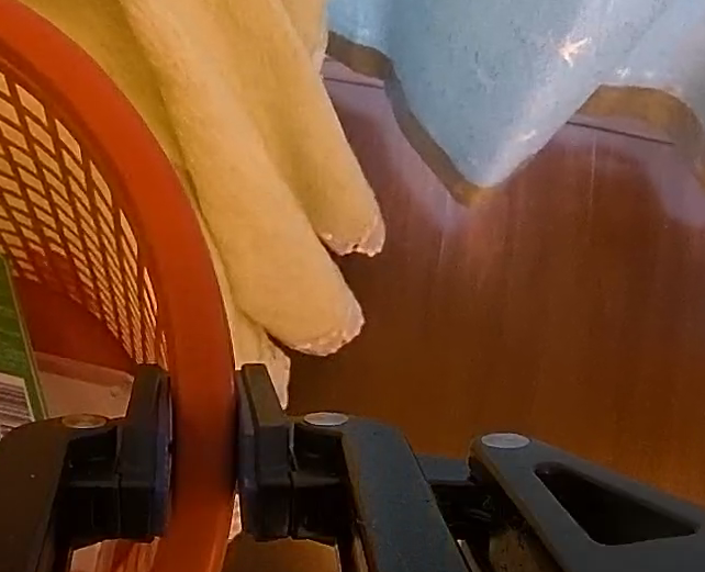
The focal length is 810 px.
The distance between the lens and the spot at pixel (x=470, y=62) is 48.8 cm.
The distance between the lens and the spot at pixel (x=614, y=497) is 7.6 cm.
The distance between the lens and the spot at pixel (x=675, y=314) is 70.7 cm.
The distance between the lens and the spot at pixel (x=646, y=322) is 70.2 cm.
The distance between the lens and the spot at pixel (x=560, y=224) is 70.8 cm.
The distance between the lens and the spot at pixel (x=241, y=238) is 32.7 cm.
